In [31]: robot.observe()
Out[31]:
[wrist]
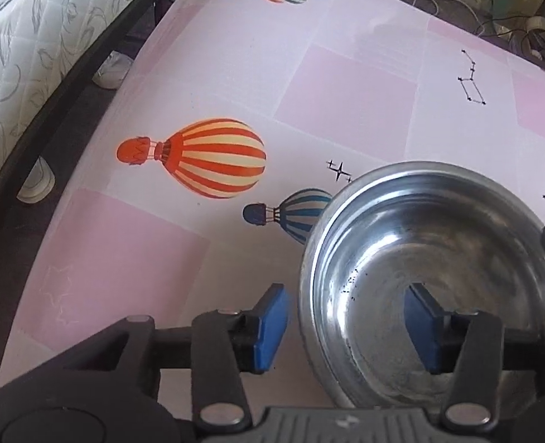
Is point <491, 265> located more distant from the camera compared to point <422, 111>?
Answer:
No.
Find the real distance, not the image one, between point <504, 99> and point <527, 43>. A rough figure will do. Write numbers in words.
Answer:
One hundred two centimetres.
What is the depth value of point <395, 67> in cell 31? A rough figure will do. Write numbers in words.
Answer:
Thirty-four centimetres.
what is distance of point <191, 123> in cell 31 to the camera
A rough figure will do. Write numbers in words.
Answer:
Twenty-seven centimetres.
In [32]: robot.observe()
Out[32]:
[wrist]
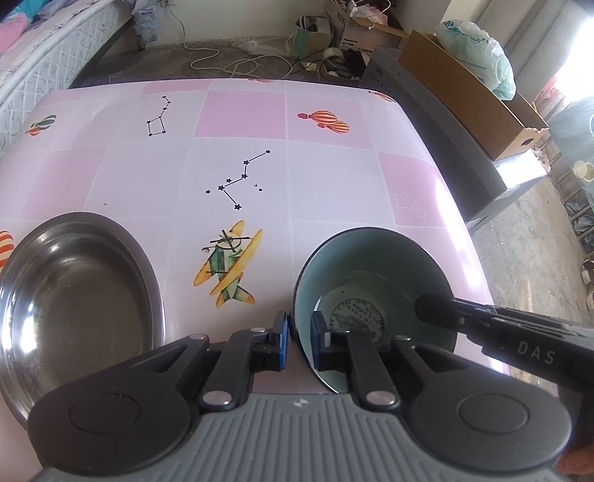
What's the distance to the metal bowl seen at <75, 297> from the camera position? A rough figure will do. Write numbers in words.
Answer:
Sixteen centimetres.
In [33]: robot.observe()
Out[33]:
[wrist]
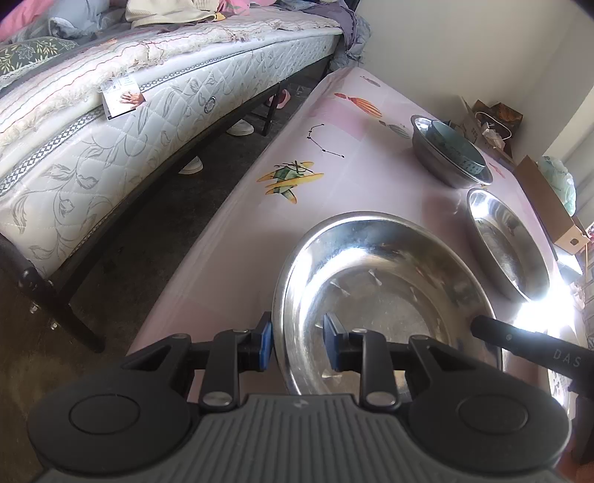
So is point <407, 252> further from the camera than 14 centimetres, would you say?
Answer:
Yes.
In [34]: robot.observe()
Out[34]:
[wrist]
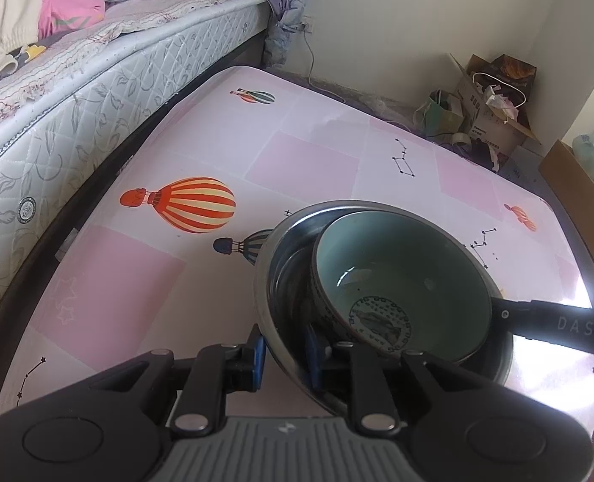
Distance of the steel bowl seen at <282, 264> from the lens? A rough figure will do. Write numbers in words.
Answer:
Seventeen centimetres.
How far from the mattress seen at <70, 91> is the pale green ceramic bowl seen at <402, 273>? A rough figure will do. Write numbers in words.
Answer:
Fifty-three centimetres.
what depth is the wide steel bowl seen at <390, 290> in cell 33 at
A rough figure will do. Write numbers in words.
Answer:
Twenty centimetres.
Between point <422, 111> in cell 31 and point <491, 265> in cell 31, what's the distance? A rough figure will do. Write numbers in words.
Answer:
Seventeen centimetres.
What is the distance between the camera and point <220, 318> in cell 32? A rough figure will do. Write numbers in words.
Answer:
Nineteen centimetres.
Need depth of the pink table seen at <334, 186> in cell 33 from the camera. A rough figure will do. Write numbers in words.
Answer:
Twenty-eight centimetres.
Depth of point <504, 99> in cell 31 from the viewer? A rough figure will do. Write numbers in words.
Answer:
Thirty-four centimetres.
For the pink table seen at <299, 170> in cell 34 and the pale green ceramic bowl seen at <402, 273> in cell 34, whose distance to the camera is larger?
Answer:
The pink table.
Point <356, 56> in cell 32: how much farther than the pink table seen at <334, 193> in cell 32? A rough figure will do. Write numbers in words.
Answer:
Seventy-five centimetres.
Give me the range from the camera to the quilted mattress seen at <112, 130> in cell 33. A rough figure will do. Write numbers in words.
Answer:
Thirty-one centimetres.
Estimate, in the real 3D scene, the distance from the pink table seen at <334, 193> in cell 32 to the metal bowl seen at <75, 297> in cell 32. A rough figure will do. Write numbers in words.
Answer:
Twenty-five centimetres.
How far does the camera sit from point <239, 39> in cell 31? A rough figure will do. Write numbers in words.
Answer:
Thirty-two centimetres.
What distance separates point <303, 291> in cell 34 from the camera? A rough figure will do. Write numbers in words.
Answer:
Seventeen centimetres.
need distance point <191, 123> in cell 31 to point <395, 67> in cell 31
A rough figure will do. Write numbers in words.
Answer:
Nineteen centimetres.
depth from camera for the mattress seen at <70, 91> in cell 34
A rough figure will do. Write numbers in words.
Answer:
Thirty-seven centimetres.
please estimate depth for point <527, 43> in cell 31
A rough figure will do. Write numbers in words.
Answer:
One hundred six centimetres.
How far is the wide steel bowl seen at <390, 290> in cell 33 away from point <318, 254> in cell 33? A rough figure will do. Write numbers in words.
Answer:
Seven centimetres.
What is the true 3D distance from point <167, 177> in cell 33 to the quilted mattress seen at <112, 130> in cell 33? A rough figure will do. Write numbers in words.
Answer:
Twenty-one centimetres.
